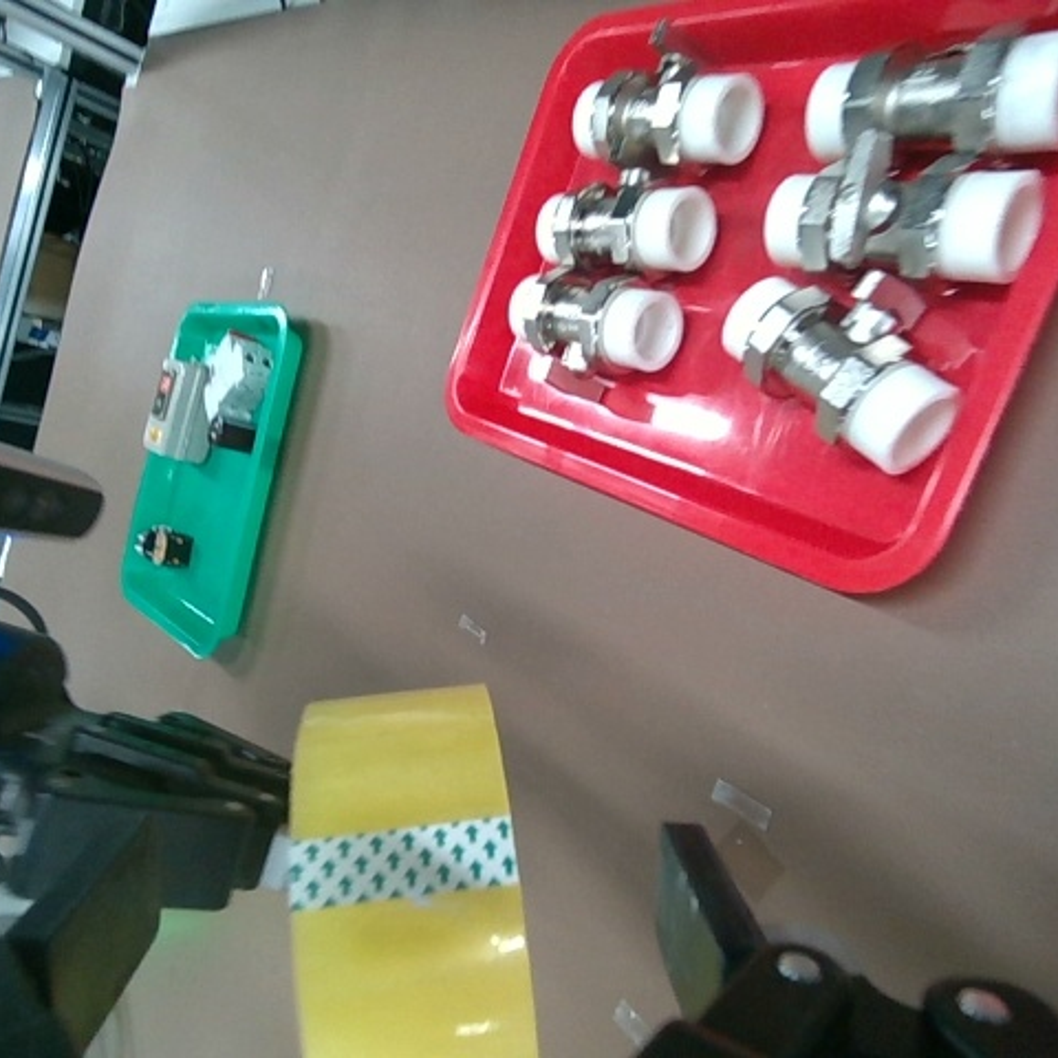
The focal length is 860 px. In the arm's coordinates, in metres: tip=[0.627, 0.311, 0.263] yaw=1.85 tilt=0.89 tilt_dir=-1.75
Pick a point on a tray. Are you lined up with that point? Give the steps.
Tray: at (684, 441)
Going straight down, the gripper lands at: (937, 778)
Offset right in the picture ≈ -0.101 m
Offset up in the picture ≈ 0.168 m
Picture right, in the arm's axes = (cos(yaw), sin(yaw)) = (cos(1.85), sin(1.85)) = (-0.276, 0.961)
Picture up, in the arm's axes = (-sin(yaw), cos(yaw)) = (-0.961, -0.276)
Move = offset right × picture right + offset up × picture up = -0.101 × (-0.276, 0.961) + 0.168 × (-0.961, -0.276) = (-0.134, -0.143) m
New position = tip + move = (0.627, 0.311) + (-0.134, -0.143) = (0.493, 0.168) m
Distance to move = √((-0.134)² + (-0.143)²) = 0.196 m
Lined up (within 0.02 m)? 0.196 ≥ 0.02, so no
